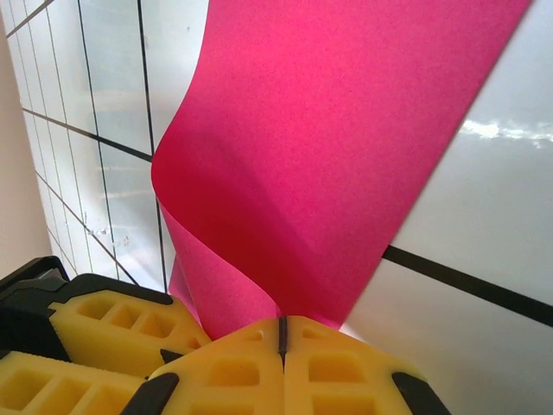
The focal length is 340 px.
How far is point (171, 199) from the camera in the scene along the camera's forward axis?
5.50 inches

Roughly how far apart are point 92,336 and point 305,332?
73mm

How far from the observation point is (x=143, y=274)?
232mm

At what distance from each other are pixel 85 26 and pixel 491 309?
262mm

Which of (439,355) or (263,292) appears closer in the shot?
(439,355)

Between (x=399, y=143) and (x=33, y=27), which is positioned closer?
(x=399, y=143)

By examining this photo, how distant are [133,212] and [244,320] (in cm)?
13.8

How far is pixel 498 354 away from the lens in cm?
6.8

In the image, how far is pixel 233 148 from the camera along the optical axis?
0.382ft

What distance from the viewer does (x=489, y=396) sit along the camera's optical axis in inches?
2.78

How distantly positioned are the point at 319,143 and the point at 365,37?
0.027 m

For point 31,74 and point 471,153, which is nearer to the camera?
point 471,153

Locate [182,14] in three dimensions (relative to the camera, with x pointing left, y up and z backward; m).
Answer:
(0.036, 0.075, -0.129)

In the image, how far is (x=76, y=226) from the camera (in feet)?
1.260

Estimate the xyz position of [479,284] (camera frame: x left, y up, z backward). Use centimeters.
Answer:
(-4.1, -1.5, -6.8)

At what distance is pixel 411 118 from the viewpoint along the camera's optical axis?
0.233ft

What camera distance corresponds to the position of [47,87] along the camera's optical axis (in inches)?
13.78
